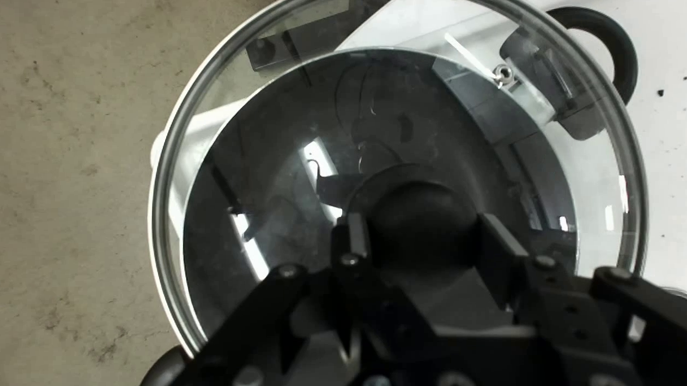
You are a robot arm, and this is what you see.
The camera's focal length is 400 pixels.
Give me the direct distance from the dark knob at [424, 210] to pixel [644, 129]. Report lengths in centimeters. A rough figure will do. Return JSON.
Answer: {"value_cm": 31}
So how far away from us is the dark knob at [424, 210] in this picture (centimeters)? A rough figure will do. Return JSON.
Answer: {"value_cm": 16}
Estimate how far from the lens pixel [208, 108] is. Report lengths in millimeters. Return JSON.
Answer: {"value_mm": 220}
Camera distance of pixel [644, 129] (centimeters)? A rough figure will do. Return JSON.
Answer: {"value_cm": 36}
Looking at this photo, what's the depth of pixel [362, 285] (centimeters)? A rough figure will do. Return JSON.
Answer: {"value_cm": 11}
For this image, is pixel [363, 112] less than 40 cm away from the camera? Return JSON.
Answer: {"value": true}
